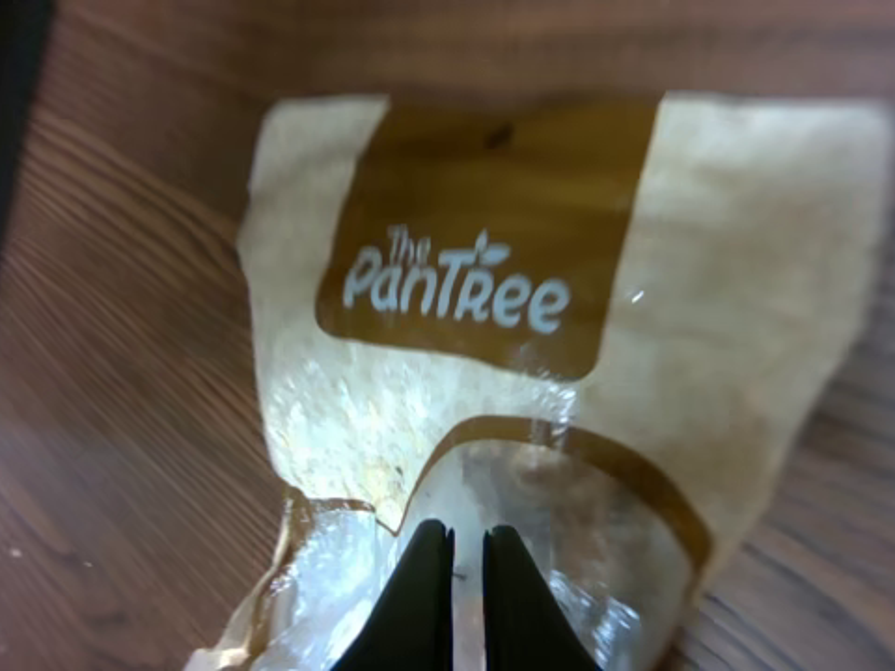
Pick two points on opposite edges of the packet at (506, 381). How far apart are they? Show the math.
Actual span ~ 13.1 cm
Opposite edges: (258, 381), (825, 381)
Apparent span = 825 - 258 = 567 px
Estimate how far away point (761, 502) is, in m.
0.120
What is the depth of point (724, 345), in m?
0.115
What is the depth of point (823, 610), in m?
0.120
